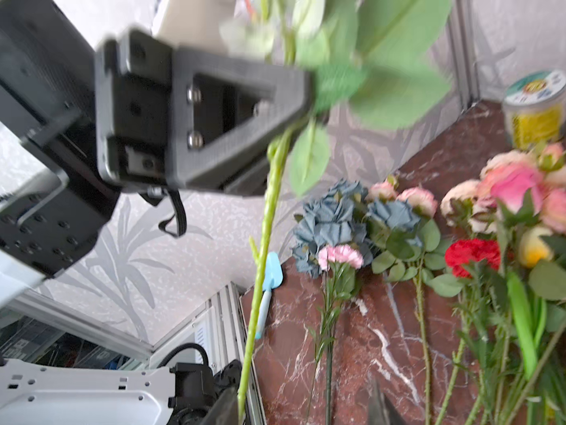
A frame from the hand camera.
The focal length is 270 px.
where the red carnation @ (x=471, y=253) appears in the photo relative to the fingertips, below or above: Above.
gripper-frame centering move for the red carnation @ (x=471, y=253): 0.215 m right and 0.075 m down.
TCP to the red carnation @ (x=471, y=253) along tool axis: 0.244 m.
